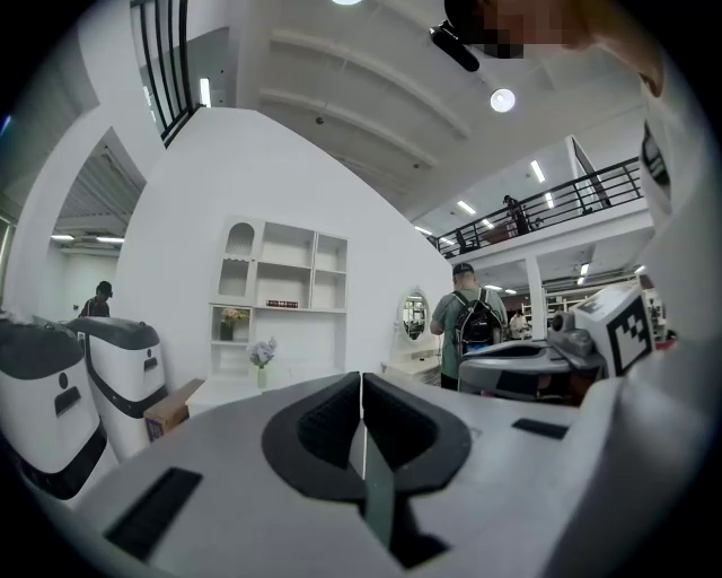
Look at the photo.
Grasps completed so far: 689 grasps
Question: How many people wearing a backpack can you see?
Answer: I can see one person wearing a backpack.

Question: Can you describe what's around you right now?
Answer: I'm in a large, bright indoor space with white walls and an upper level behind a dark railing. There's a white shelving unit with flowers near it, some white and black machines to the left, and a few people in the background. My gripper's dark jaws are in the foreground.

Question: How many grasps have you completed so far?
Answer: I have completed 689 grasps so far.

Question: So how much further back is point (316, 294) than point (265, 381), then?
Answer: That's about 2.0 feet.

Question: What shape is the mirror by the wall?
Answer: The mirror is oval.

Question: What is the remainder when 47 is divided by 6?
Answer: The remainder is 5.

